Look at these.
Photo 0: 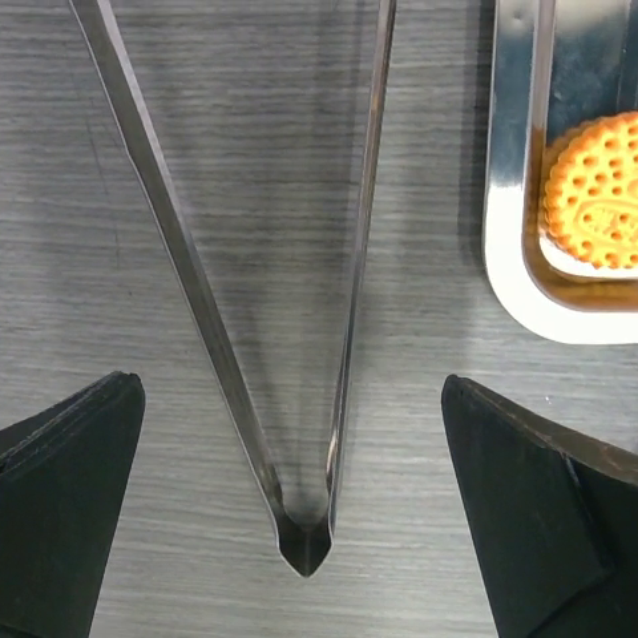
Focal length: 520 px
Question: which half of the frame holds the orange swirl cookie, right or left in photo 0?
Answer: right

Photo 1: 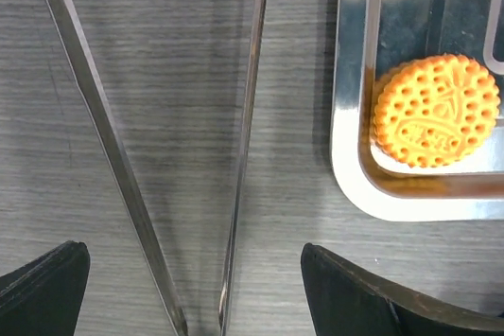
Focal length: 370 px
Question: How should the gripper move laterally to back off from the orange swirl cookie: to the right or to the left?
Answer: left

